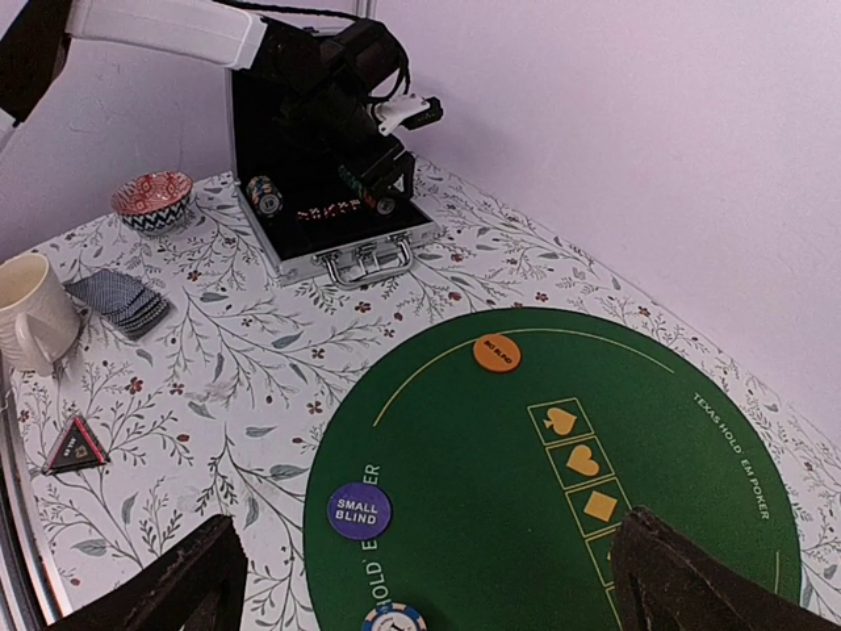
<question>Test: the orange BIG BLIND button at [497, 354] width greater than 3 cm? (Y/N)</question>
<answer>Y</answer>
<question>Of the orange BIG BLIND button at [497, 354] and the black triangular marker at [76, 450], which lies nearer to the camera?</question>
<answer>The black triangular marker, I think.</answer>
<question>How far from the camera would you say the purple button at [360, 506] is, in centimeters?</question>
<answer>That's 31.0 cm.</answer>
